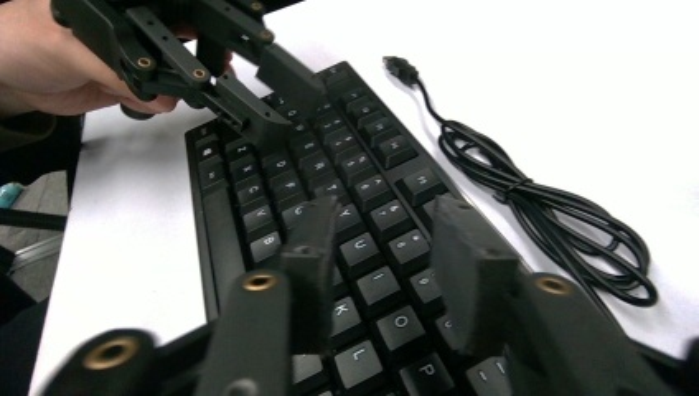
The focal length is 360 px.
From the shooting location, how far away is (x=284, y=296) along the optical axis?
6.6 cm

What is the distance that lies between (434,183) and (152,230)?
0.553ft

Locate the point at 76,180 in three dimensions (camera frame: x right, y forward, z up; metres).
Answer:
(-0.205, 0.268, 0.014)

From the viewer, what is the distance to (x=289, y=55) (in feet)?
0.643

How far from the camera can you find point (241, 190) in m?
0.196

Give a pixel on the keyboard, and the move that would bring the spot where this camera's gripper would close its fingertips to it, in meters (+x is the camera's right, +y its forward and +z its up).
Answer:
(272, 175), offset (-0.051, 0.085, 0.021)

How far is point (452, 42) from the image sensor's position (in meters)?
0.279

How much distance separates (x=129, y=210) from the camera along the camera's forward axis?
0.233 m

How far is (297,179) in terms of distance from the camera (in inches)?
7.54

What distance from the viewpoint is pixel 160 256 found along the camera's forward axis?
0.201 m

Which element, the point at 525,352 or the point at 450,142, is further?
the point at 450,142

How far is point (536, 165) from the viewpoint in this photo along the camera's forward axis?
0.614 ft

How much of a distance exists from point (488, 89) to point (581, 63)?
6.1 centimetres

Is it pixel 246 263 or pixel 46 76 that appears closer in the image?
pixel 246 263

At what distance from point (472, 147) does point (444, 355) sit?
0.118 m

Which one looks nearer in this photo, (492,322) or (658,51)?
(492,322)

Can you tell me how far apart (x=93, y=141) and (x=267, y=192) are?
0.677 ft

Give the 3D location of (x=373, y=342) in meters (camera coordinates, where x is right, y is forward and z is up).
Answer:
(0.009, 0.131, -0.053)
